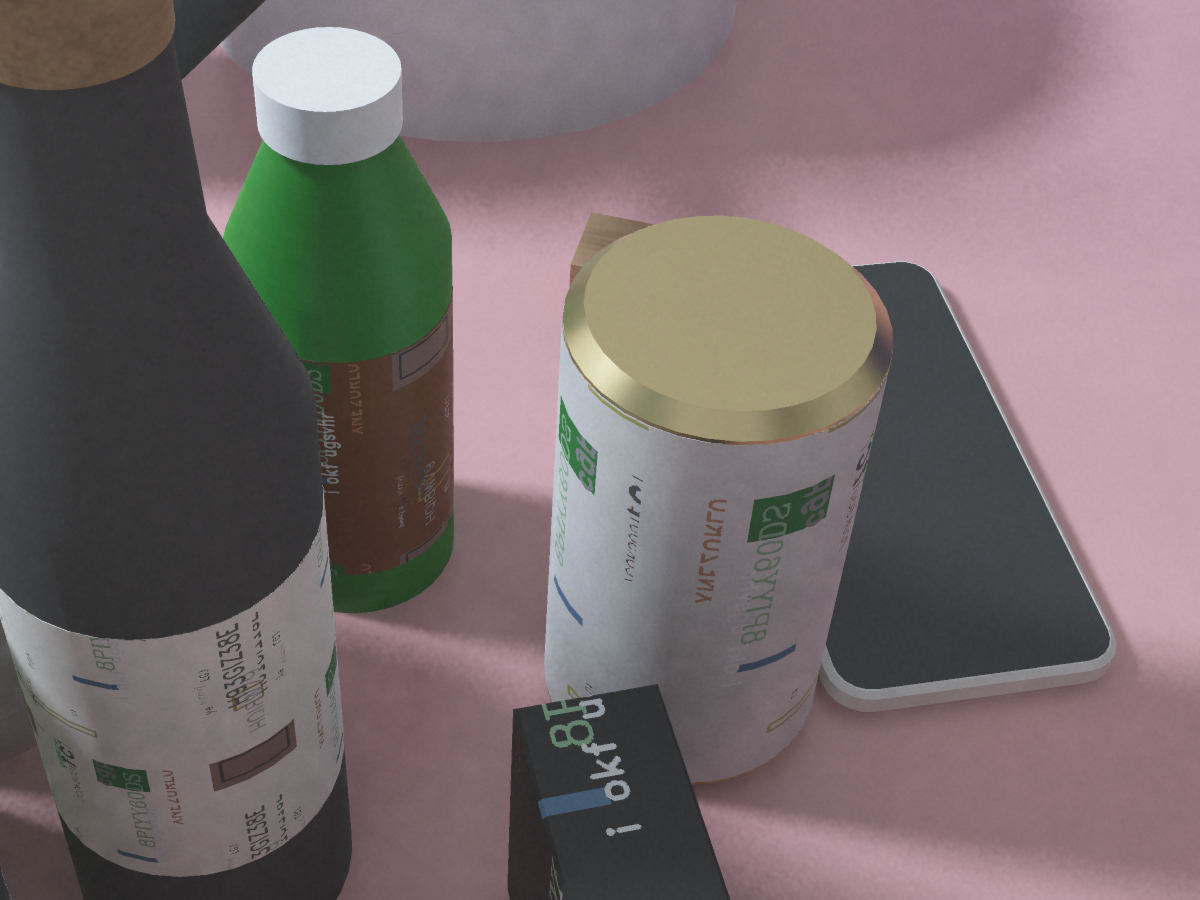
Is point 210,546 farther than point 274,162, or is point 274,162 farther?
point 274,162

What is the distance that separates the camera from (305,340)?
387mm

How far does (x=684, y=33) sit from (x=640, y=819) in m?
0.338

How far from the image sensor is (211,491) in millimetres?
286

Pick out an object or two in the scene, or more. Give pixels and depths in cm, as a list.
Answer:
- can (709, 476): 34.4 cm

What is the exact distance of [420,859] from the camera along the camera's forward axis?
406mm

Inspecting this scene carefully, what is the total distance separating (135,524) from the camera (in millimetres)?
283

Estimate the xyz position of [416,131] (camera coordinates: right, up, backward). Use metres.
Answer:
(-0.060, 0.104, -0.590)

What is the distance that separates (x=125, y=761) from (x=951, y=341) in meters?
0.286

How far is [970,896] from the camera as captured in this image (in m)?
0.407

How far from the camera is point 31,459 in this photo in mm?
280

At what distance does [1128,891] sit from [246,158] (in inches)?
13.69

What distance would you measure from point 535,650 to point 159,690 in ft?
0.491

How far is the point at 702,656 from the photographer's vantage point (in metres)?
0.384

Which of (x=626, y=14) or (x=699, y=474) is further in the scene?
(x=626, y=14)

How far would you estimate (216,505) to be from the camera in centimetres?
28.7

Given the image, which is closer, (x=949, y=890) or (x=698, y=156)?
(x=949, y=890)

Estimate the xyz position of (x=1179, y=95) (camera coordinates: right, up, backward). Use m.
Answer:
(0.203, 0.124, -0.633)
